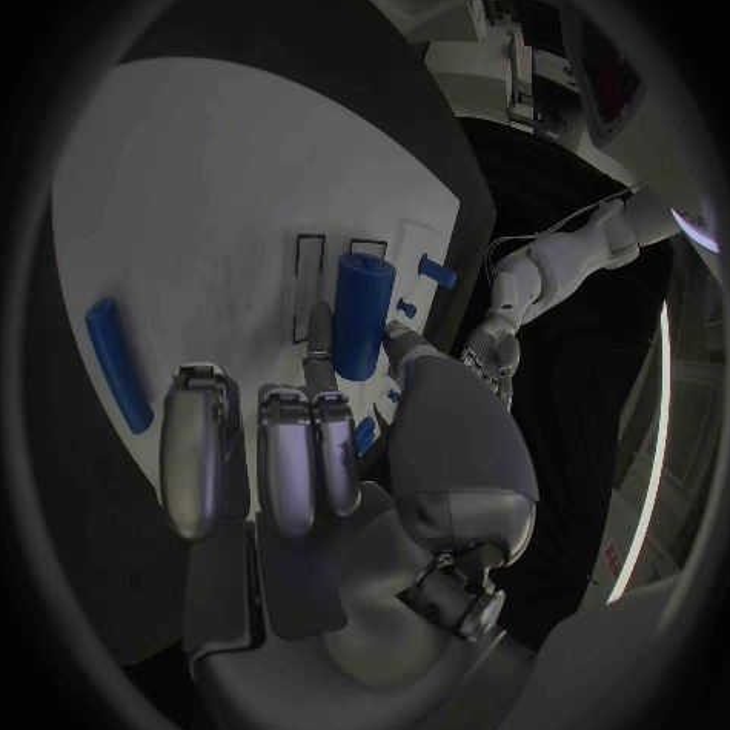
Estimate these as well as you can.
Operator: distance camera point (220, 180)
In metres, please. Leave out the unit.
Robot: 0.065
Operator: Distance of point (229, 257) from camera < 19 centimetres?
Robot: Yes
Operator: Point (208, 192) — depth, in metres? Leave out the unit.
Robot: 0.064
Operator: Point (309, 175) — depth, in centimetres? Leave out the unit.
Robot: 9.8
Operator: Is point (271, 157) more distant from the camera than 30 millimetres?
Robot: Yes
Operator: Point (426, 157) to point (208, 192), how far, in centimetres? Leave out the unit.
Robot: 19.9
